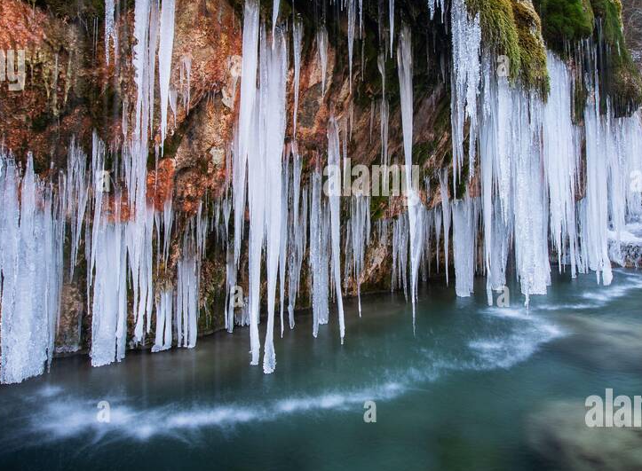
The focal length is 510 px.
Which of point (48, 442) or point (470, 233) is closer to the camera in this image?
point (48, 442)

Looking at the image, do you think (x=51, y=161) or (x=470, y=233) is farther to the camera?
(x=470, y=233)

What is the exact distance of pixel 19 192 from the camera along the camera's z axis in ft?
19.0

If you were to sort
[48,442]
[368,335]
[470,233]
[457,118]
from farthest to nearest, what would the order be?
[470,233]
[368,335]
[457,118]
[48,442]

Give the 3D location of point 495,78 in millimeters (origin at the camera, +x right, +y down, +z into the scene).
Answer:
(2350, -2100, 6522)

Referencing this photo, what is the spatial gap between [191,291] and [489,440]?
454cm

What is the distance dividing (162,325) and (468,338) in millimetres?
4638

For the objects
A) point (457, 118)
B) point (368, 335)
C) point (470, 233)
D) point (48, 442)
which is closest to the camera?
point (48, 442)

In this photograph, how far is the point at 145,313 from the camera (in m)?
7.24

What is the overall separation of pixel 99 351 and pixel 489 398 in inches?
195

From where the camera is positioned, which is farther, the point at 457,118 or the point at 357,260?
the point at 357,260

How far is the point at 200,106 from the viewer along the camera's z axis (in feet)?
19.9

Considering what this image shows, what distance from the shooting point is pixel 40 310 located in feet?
20.8

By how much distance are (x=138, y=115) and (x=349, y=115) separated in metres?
2.83

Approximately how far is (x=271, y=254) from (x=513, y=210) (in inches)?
193

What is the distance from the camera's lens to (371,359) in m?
7.18

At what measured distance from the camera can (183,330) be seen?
25.1ft

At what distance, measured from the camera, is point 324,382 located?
646cm

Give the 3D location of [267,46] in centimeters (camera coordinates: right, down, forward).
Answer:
(-60, -221, 596)

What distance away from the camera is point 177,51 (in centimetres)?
564

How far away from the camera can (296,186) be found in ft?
23.6

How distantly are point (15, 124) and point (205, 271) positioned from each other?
3.14 meters

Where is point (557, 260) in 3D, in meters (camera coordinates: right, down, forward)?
(7.07, 0.74, 14.51)
